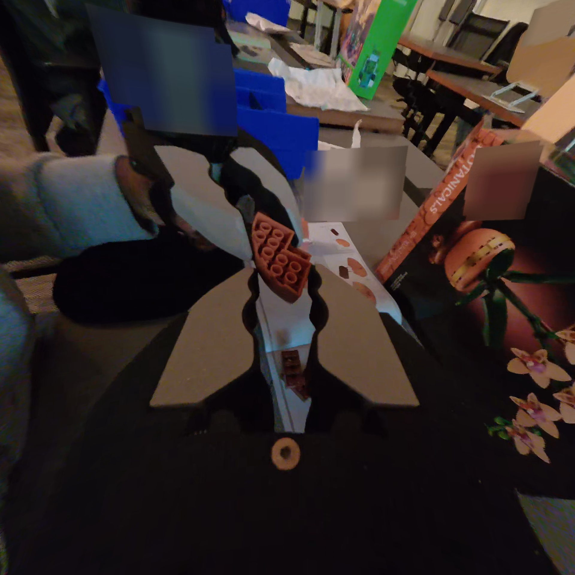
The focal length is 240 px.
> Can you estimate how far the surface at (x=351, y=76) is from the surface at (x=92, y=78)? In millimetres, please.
704
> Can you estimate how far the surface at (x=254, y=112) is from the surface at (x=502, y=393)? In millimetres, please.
428
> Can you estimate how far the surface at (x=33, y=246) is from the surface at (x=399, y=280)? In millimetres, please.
394
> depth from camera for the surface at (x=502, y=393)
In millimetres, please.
216
